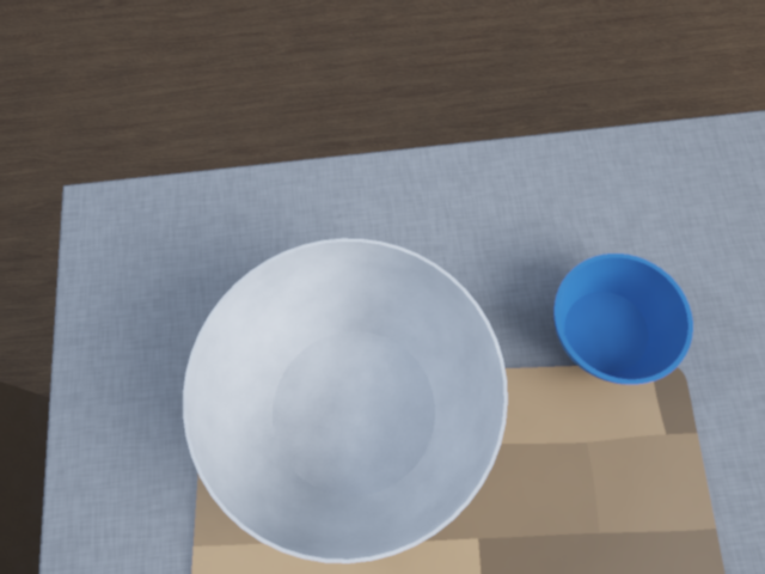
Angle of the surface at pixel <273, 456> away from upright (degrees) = 42°
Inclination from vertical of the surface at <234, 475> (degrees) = 19°
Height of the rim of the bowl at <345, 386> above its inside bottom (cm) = 7.0 centimetres
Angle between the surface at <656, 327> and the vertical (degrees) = 25°
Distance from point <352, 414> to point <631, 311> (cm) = 17.4 centimetres
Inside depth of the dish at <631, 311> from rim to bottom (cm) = 2.9 centimetres
